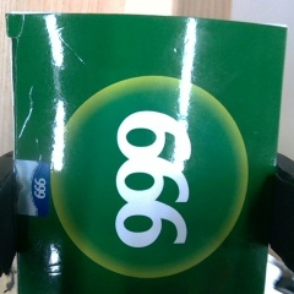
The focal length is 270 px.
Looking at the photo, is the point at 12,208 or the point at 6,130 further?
the point at 6,130

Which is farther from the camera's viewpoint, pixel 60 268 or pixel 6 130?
pixel 6 130

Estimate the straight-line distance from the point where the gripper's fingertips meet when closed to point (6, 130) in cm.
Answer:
13.2

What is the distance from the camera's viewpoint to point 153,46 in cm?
6.3

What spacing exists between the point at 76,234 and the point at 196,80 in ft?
0.16

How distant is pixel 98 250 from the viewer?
0.07 metres

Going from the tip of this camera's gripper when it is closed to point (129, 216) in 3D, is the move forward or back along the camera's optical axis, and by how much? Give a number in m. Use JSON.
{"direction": "back", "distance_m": 0.047}

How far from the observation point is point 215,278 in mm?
72

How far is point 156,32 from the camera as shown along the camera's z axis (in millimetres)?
63

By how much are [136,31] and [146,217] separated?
45mm

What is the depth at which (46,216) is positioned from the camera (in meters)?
0.07

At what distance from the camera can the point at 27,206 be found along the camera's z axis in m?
0.07

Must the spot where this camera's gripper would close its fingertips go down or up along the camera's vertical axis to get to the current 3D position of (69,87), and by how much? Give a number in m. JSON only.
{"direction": "up", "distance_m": 0.021}

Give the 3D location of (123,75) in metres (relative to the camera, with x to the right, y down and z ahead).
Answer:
(-0.006, -0.017, 0.063)

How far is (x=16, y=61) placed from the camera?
0.06 m

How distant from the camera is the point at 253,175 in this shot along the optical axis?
7.2 centimetres

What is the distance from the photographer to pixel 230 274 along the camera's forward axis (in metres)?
0.07

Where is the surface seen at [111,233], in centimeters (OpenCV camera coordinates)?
(-0.9, 2.2, 6.6)

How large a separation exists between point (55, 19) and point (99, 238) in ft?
0.18

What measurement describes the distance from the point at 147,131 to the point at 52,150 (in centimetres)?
2.4

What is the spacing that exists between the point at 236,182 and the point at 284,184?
1.3 centimetres

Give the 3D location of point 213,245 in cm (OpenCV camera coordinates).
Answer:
(1.7, 2.6, 7.1)

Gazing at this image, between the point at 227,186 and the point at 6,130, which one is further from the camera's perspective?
the point at 6,130

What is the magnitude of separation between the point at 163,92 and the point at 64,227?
4.1 cm

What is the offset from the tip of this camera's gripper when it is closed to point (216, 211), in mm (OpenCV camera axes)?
(21, 10, -43)
